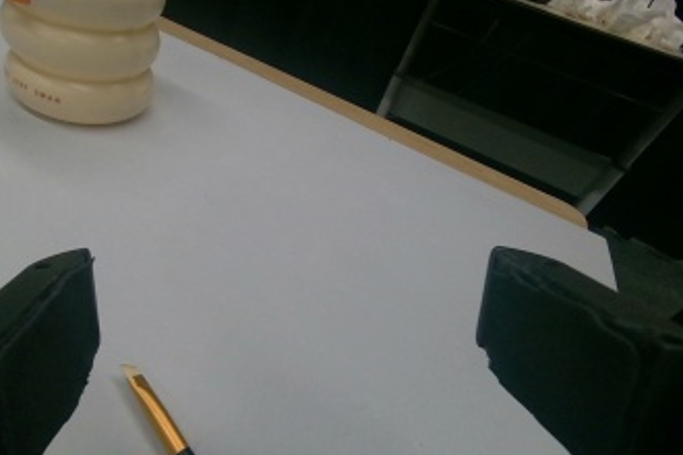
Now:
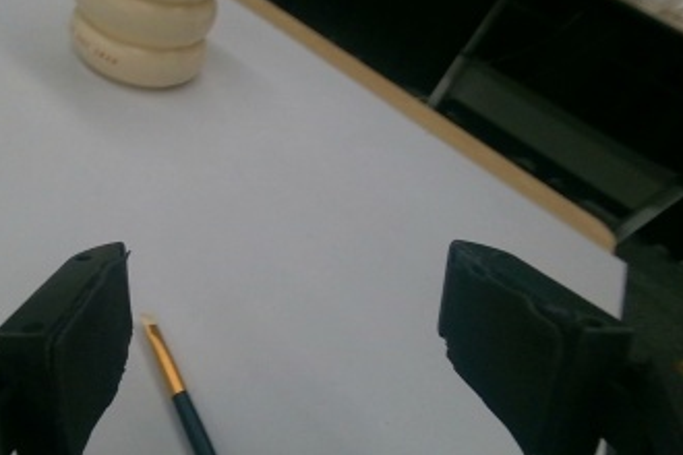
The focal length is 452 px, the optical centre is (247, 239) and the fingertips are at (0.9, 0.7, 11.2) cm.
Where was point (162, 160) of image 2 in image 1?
[122, 195]
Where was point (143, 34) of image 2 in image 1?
[85, 68]
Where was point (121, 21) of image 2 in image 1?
[59, 56]
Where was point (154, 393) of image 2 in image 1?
[149, 454]
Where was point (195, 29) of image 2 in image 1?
[140, 59]
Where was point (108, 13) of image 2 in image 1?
[44, 50]
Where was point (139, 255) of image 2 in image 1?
[108, 291]
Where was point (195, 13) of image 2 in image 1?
[137, 42]
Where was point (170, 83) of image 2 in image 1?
[121, 118]
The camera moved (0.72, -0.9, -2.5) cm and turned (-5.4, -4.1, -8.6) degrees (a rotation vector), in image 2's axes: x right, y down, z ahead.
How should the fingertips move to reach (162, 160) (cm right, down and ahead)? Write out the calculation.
Same point in image 1: (122, 195)
Lens distortion: small
With the camera's turn undone = (122, 195) rotated by (5.4, 4.1, 8.6) degrees = (166, 137)
Shift in y = 137 - 160 = -23 px
Pixels from centre = 137 - 239 = -102 px
Depth = (focal length · move down - pixels from centre · move ahead) / shift = (452 · (-0.9) - (-102) · (-2.5)) / (-23) = (-406.8 - 255) / (-23) = -661.8 / (-23) = 28.8 cm
Right of the camera = (x - centre x) · depth / focal length = (162 - 247) · 28.8 / 452 = -5.4 cm
Down from the camera = (y - centre y) · depth / focal length = (160 - 239) · 28.8 / 452 = -5.0 cm
Offset = (right, down, depth) - fingertips = (-5.4, -5.0, 28.8) - (0.9, 0.7, 11.2) = (-6.3, -5.7, 17.6) cm
Between the fingers? no
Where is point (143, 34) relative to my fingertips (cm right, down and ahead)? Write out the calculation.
Same point in image 1: (85, 68)
Lens distortion: small
With the camera's turn undone = (85, 68) rotated by (5.4, 4.1, 8.6) degrees = (145, 1)
Shift in y = 1 - 34 = -33 px
Pixels from centre = 1 - 239 = -238 px
Depth = (focal length · move down - pixels from centre · move ahead) / shift = (452 · (-0.9) - (-238) · (-2.5)) / (-33) = (-406.8 - 595) / (-33) = -1001.8 / (-33) = 30.4 cm
Right of the camera ≈ -7.0 cm
Down from the camera ≈ -13.9 cm
Offset = (right, down, depth) - fingertips = (-7.0, -13.9, 30.4) - (0.9, 0.7, 11.2) = (-7.9, -14.6, 19.2) cm
Between the fingers? no
